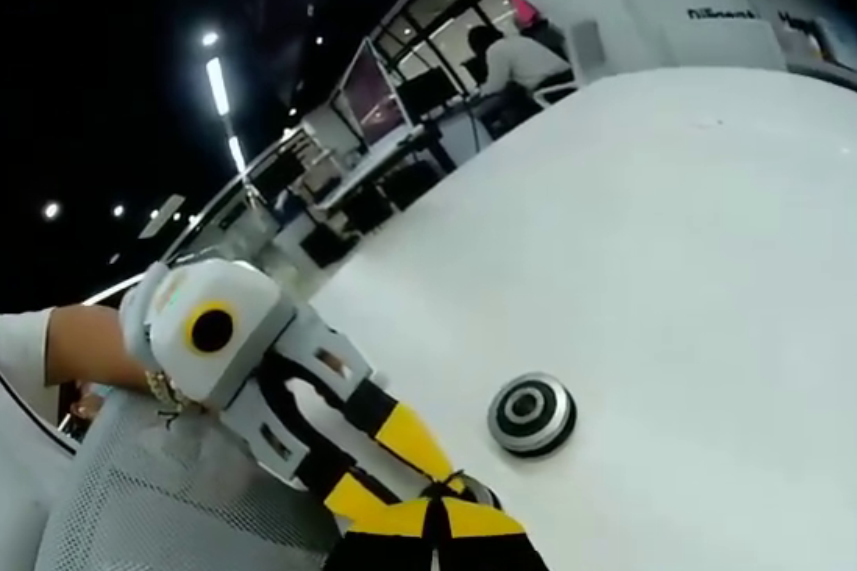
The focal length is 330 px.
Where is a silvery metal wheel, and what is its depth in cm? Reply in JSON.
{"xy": [534, 414], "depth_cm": 14.5}
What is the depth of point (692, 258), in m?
0.168
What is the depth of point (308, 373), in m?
0.166
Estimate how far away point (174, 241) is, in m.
3.817
